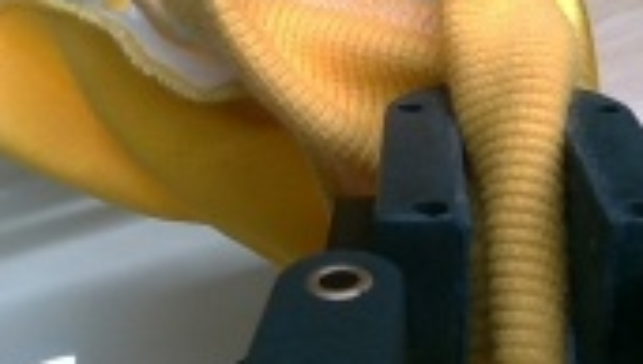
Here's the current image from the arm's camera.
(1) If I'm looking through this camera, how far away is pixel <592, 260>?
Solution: 3.2 inches
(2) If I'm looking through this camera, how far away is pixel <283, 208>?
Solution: 6.3 inches
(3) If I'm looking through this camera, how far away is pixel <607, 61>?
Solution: 13.2 inches
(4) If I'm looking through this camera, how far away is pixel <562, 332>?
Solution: 3.4 inches
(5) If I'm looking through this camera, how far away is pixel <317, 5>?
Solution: 5.0 inches
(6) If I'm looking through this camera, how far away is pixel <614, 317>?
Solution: 3.0 inches
